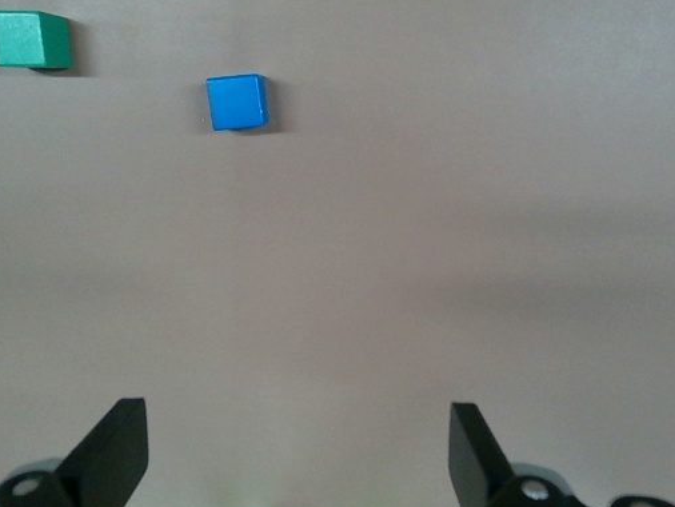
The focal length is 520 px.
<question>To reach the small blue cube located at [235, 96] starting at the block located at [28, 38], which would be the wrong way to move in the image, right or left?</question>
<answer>left</answer>
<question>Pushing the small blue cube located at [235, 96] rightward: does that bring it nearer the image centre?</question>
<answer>yes</answer>
